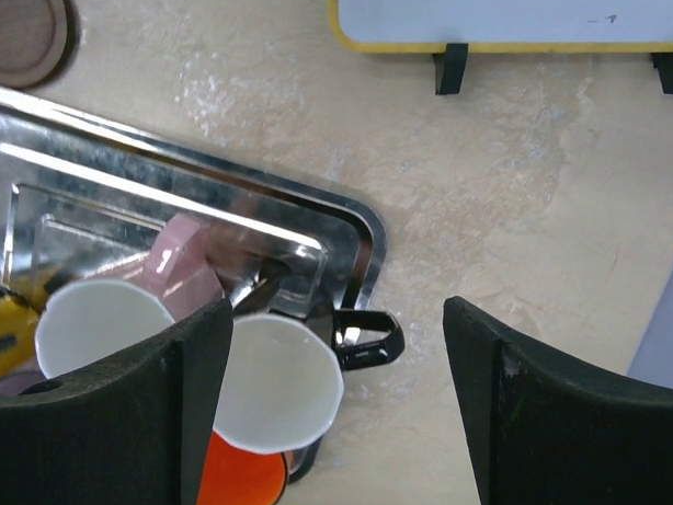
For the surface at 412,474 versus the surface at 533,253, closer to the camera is the surface at 533,253.
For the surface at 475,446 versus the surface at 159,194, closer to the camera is the surface at 475,446.
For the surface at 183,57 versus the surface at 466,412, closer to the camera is the surface at 466,412.
